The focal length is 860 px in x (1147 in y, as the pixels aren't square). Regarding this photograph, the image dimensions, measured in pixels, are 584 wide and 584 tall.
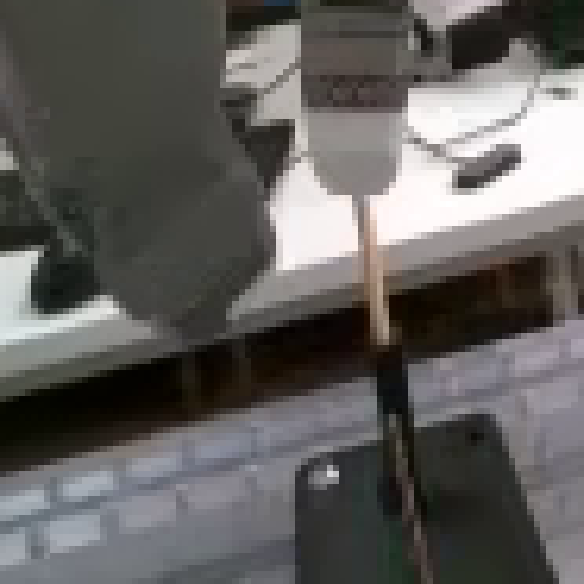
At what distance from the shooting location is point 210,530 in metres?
0.300

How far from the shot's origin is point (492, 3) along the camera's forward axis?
99.2 centimetres

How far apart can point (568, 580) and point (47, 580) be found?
16.5 cm

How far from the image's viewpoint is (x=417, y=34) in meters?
1.016

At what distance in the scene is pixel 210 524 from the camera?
0.302 m

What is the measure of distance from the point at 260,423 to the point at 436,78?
26.45 inches

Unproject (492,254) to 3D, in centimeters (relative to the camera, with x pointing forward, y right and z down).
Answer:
(64.0, 15.1, -2.1)

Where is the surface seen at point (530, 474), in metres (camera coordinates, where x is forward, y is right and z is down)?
(0.279, 0.078, 0.045)

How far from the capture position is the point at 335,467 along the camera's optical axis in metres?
0.292

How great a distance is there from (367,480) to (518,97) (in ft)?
2.019

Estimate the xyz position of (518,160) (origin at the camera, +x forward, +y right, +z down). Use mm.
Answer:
(691, 186, -81)

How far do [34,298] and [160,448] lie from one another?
13.39 inches

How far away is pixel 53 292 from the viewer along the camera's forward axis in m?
0.652

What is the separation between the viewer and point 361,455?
11.63 inches

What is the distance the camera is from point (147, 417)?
1.924 metres

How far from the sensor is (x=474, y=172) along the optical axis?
67.9cm
